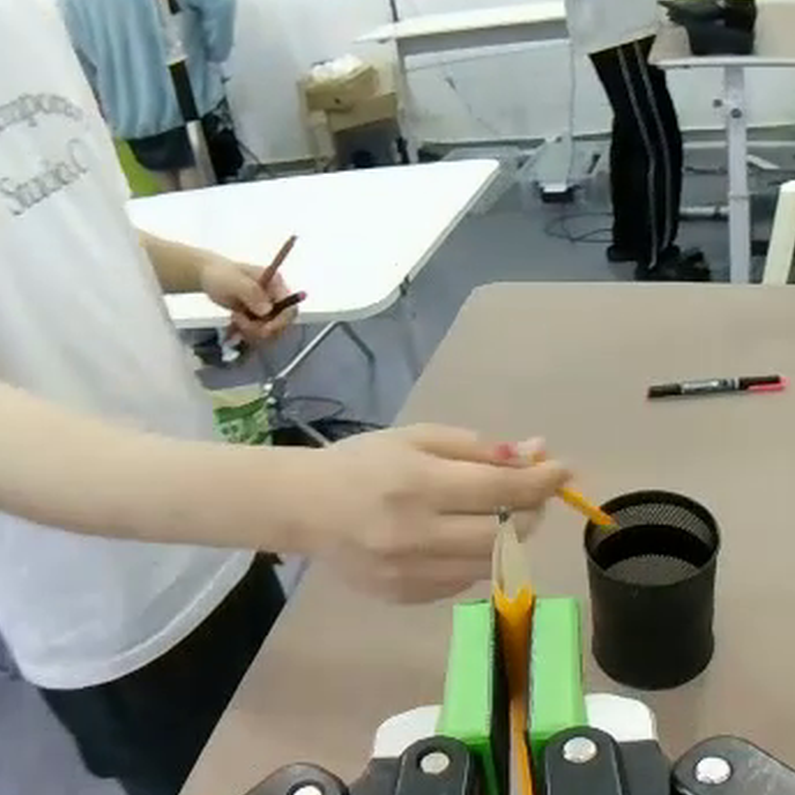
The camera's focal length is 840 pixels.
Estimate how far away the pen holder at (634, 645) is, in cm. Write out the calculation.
Physical span: about 12.8 cm
Opposite edges: (652, 491), (652, 689)
Span in the image = 689 - 491 = 198 px
Depth = focal length * physical span / span in the image = 840 * 12.8 / 198 = 54.3 cm
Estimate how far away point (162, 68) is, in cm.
242.2
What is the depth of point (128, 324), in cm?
61.1
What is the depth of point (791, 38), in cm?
222.8
